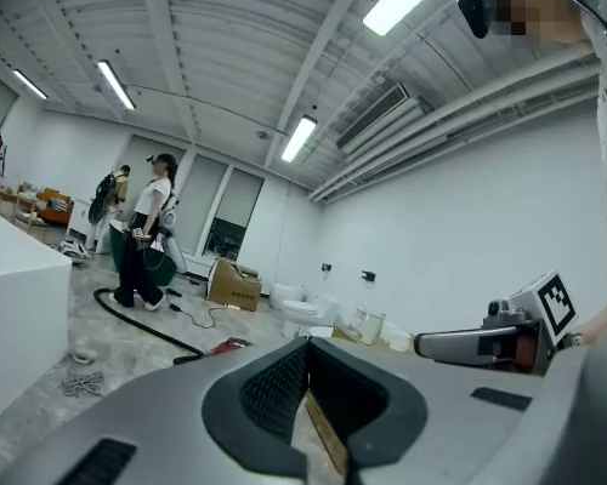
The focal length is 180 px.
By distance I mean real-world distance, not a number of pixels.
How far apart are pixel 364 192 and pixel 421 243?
158.7cm

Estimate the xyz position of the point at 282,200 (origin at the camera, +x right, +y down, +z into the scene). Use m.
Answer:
(-0.486, -0.961, 4.141)

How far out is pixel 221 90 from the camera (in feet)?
6.810

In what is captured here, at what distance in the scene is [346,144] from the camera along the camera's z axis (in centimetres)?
231.6

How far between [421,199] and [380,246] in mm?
745

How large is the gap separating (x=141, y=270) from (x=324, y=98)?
277.2 centimetres

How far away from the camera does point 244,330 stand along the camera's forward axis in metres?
1.968

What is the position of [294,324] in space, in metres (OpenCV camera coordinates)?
(-0.117, 1.029, 2.176)

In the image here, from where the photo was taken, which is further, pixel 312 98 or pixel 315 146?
pixel 315 146

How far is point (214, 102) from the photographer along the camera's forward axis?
234.6cm

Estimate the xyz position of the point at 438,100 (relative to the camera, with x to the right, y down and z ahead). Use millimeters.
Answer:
(1388, -1500, 1368)

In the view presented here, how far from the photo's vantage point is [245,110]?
2.449 meters

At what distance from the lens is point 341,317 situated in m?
2.378

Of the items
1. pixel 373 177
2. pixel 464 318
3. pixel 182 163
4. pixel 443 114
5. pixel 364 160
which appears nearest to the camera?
pixel 464 318

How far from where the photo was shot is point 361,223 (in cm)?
276.2

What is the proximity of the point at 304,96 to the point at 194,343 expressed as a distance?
115.30 inches

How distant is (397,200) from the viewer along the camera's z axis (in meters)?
2.172

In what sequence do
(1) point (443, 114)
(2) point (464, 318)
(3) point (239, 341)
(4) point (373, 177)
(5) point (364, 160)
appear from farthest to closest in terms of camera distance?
(4) point (373, 177)
(5) point (364, 160)
(1) point (443, 114)
(2) point (464, 318)
(3) point (239, 341)

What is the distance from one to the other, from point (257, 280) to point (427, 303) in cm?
253.9

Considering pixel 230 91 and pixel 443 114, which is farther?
pixel 230 91

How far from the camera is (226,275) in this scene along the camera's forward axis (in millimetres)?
2625

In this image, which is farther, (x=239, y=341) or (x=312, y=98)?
(x=312, y=98)

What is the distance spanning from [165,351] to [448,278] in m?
2.302
